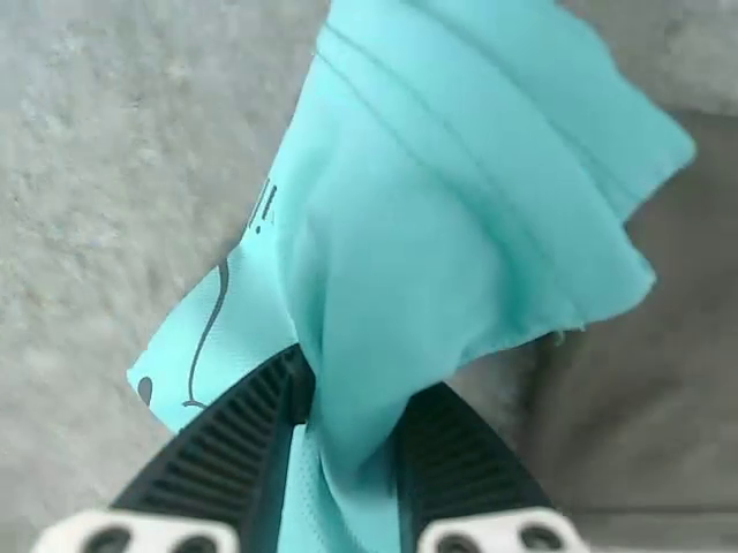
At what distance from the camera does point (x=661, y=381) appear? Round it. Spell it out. twenty centimetres
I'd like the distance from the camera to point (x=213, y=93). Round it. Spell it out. nineteen centimetres
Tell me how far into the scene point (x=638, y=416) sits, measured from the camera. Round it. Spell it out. twenty centimetres
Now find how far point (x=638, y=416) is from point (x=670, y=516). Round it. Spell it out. five centimetres
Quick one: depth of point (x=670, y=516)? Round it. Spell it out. twenty-one centimetres
